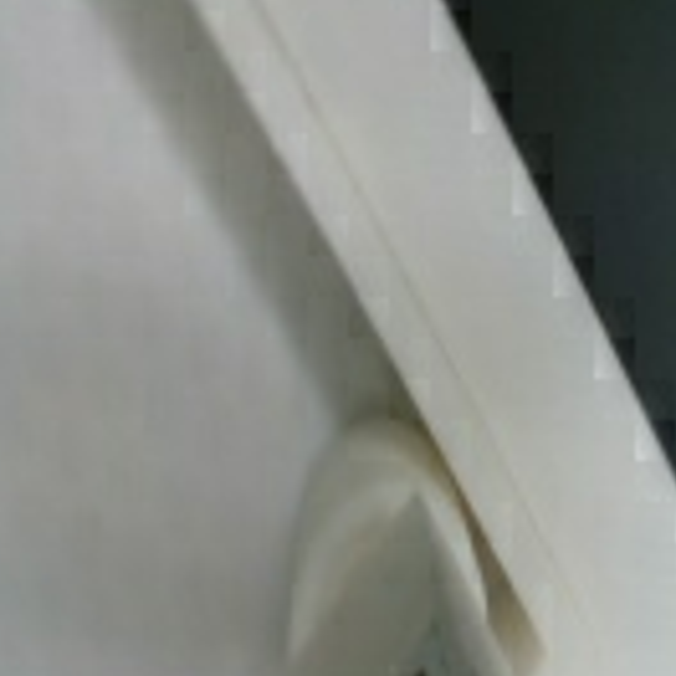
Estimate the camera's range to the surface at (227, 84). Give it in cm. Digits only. 14.8
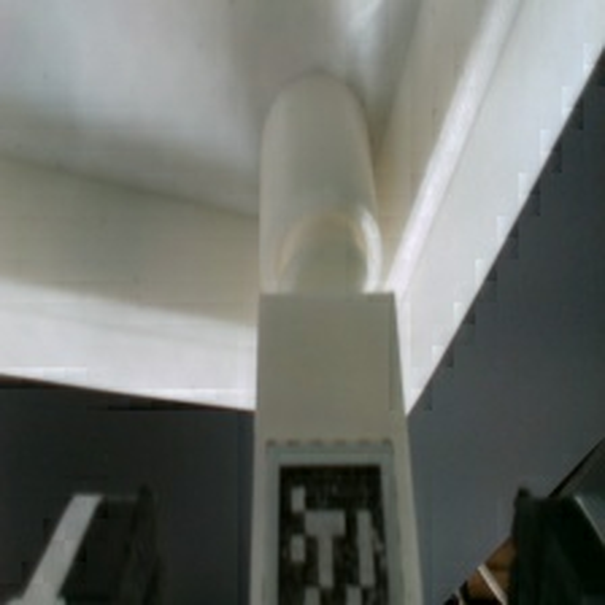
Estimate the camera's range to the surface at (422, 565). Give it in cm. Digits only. 31.6
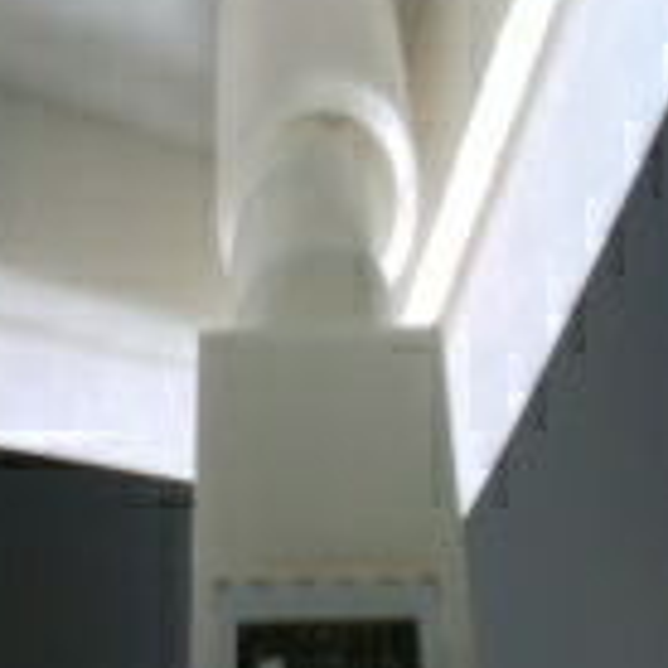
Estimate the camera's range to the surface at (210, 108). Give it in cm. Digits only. 14.5
